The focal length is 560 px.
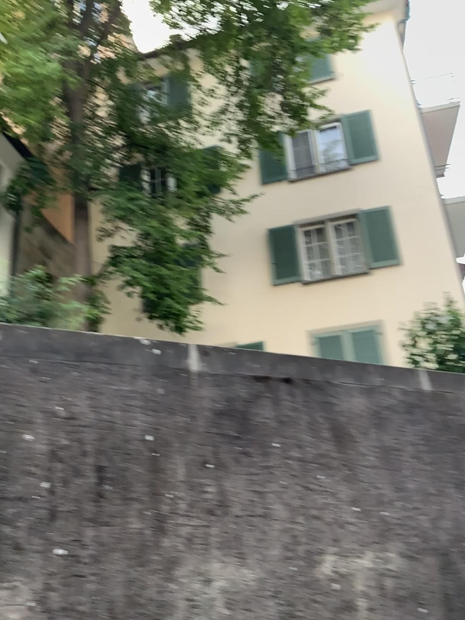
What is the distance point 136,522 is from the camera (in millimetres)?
2294

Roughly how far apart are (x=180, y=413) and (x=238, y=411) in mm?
329

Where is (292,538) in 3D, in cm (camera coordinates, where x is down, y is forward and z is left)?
(108, 266, -29)

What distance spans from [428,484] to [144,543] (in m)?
1.83

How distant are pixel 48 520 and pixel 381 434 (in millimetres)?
1945

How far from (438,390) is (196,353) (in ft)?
6.08

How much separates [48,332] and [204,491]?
99 cm

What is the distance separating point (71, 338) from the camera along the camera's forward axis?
2484 mm

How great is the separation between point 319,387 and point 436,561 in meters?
1.13

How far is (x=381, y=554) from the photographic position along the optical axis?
114 inches

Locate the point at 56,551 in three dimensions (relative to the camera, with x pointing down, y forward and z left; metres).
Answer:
(0.90, 2.09, 0.66)

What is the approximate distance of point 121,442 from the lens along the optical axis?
2.41 meters

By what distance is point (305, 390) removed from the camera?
123 inches

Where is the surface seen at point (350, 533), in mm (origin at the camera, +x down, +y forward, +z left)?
(1132, 2848, -596)

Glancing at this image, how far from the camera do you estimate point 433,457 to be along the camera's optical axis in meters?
3.42

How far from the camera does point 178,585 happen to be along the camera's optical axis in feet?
7.45

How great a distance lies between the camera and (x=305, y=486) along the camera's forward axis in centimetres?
283

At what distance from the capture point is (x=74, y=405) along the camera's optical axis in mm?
2370
